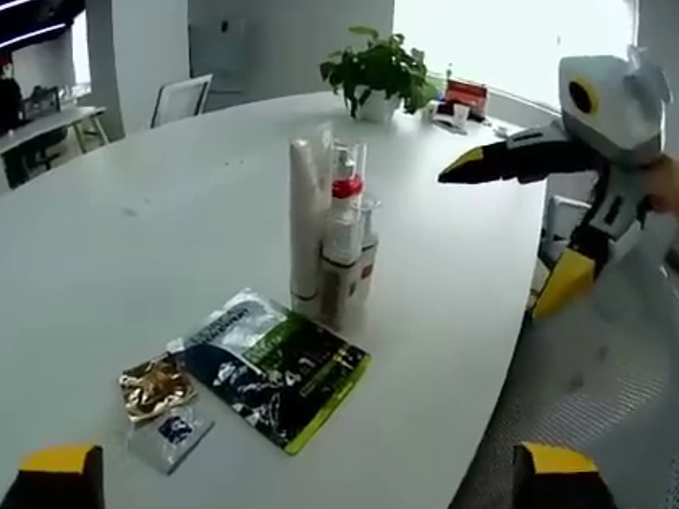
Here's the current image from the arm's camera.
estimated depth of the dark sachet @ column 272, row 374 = 10.8 in.
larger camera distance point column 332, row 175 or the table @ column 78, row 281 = The table @ column 78, row 281.
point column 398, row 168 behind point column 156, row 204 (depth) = 7.8 in.
